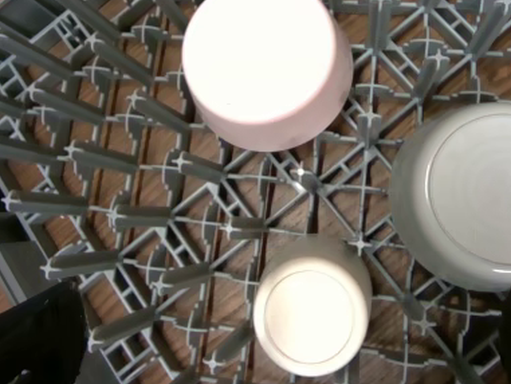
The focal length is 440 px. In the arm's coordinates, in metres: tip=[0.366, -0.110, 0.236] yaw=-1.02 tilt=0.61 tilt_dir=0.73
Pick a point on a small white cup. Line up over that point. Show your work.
Small white cup: at (311, 309)
Spot straight below the gripper: (323, 259)
Gap right in the picture ≈ -0.005 m
Gap up in the picture ≈ -0.024 m
Picture right, in the arm's axes = (cos(yaw), sin(yaw)) = (cos(-1.02), sin(-1.02)) = (0.523, -0.852)
Picture up, in the arm's axes = (-sin(yaw), cos(yaw)) = (0.852, 0.523)
Move = gap right × picture right + gap up × picture up = -0.005 × (0.523, -0.852) + (-0.024) × (0.852, 0.523) = (-0.023, -0.008) m
Target = tip + move = (0.366, -0.110) + (-0.023, -0.008) = (0.343, -0.118) m
Distance to move = √((-0.023)² + (-0.008)²) = 0.024 m
Lined up already (within 0.02 m)? 0.024 ≥ 0.02, so no
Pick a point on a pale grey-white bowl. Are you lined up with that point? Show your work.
Pale grey-white bowl: at (496, 198)
Spot straight below the gripper: (323, 259)
Gap right in the picture ≈ 0.092 m
Gap up in the picture ≈ 0.031 m
Picture right, in the arm's axes = (cos(yaw), sin(yaw)) = (cos(-1.02), sin(-1.02)) = (0.523, -0.852)
Picture up, in the arm's axes = (-sin(yaw), cos(yaw)) = (0.852, 0.523)
Move = gap right × picture right + gap up × picture up = 0.092 × (0.523, -0.852) + 0.031 × (0.852, 0.523) = (0.075, -0.062) m
Target = tip + move = (0.366, -0.110) + (0.075, -0.062) = (0.441, -0.172) m
Distance to move = √(0.075² + (-0.062)²) = 0.097 m
Lined up (within 0.02 m)? 0.097 ≥ 0.02, so no
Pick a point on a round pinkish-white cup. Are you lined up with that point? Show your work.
Round pinkish-white cup: at (266, 61)
Spot straight below the gripper: (323, 259)
Gap right in the picture ≈ -0.035 m
Gap up in the picture ≈ 0.115 m
Picture right, in the arm's axes = (cos(yaw), sin(yaw)) = (cos(-1.02), sin(-1.02)) = (0.523, -0.852)
Picture up, in the arm's axes = (-sin(yaw), cos(yaw)) = (0.852, 0.523)
Move = gap right × picture right + gap up × picture up = -0.035 × (0.523, -0.852) + 0.115 × (0.852, 0.523) = (0.080, 0.090) m
Target = tip + move = (0.366, -0.110) + (0.080, 0.090) = (0.446, -0.020) m
Distance to move = √(0.080² + 0.090²) = 0.120 m
Lined up (within 0.02 m)? 0.120 ≥ 0.02, so no
